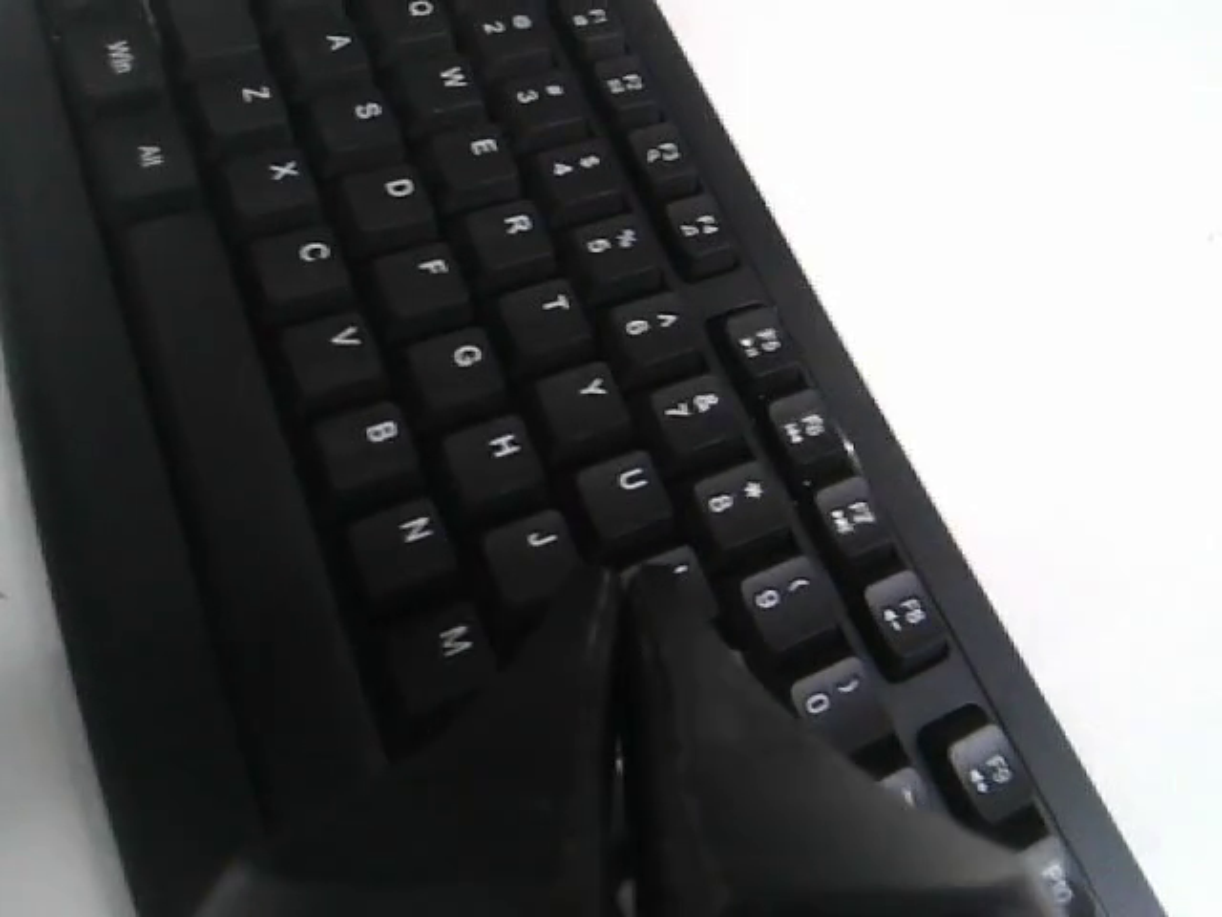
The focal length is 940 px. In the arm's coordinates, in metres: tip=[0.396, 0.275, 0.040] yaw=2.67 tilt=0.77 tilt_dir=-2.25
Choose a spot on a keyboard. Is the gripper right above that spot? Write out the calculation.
Keyboard: pixel (413, 310)
Spot straight below the gripper: (574, 708)
Gap right in the picture ≈ -0.031 m
Gap up in the picture ≈ 0.069 m
Picture right, in the arm's axes = (cos(yaw), sin(yaw)) = (cos(2.67), sin(2.67)) = (-0.891, 0.454)
Picture up, in the arm's axes = (-sin(yaw), cos(yaw)) = (-0.454, -0.891)
Move = gap right * picture right + gap up * picture up = -0.031 * (-0.891, 0.454) + 0.069 * (-0.454, -0.891) = (-0.004, -0.076) m
Target = tip + move = (0.396, 0.275) + (-0.004, -0.076) = (0.392, 0.199) m
Length of the move = sqrt((-0.004)^2 + (-0.076)^2) = 0.076 m
Lined up (within 0.02 m)? 0.076 >= 0.02, so no
